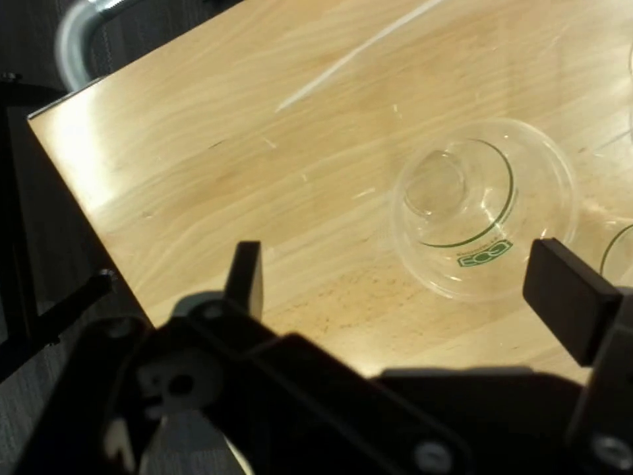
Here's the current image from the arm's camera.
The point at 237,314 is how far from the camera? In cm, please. 11.0
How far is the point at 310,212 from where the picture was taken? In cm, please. 35.9
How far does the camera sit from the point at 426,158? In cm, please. 34.7
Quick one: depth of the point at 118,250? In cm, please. 37.2
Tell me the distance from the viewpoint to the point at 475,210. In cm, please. 35.2
